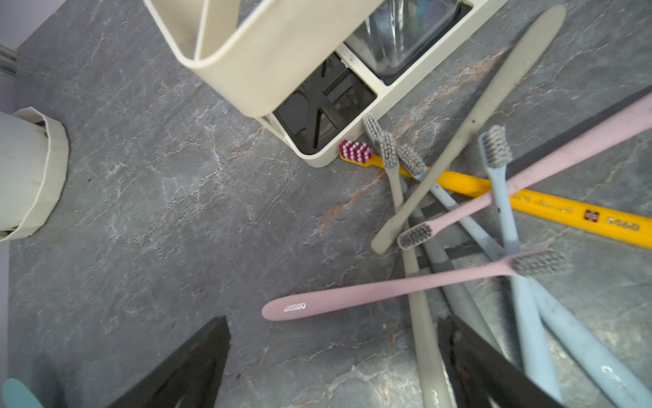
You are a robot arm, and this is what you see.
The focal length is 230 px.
pixel (380, 112) z-depth (cm) = 16.7
pixel (495, 254)–pixel (317, 210) distance (cm) = 11.7
line length pixel (126, 54) to pixel (380, 112) (cm) = 33.6
pixel (184, 186) to pixel (495, 254) depth separation (cm) = 9.2
pixel (272, 16) to pixel (184, 186) straight line (cm) = 19.9
camera depth of pixel (272, 16) (cm) = 7.5
